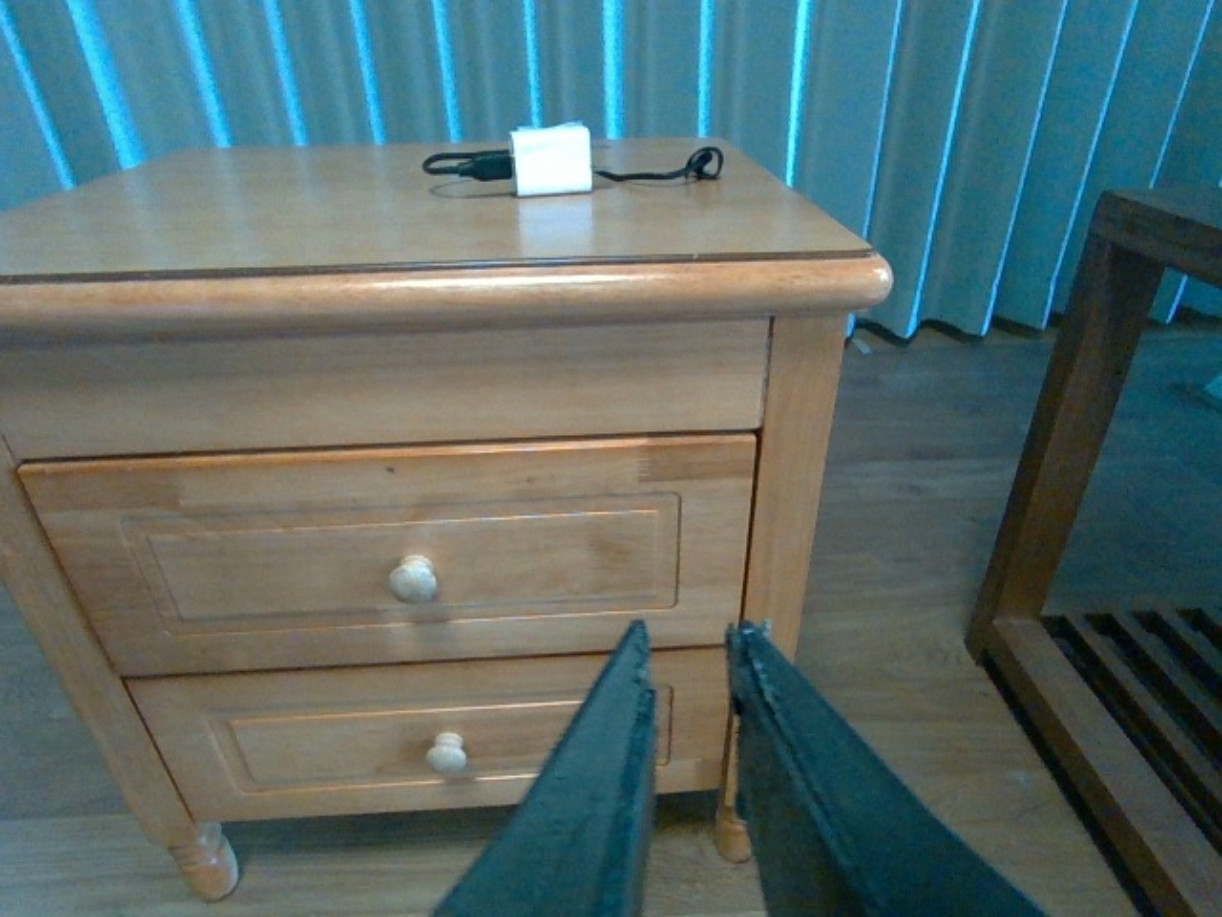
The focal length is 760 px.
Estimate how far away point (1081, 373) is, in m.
0.645
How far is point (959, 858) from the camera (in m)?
0.060
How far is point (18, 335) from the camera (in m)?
0.331
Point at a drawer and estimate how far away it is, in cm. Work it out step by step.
Location: (226, 562)
Endpoints: (66, 570), (745, 541)
Span in pixels = √((745 − 66)² + (570 − 541)²) = 680 px
Physical span ≈ 36.9 cm
Depth = focal length × physical span ÷ span in pixels = 760 × 36.9 ÷ 680 = 41.2 cm
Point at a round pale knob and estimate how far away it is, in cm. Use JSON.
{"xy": [413, 581], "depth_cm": 40.0}
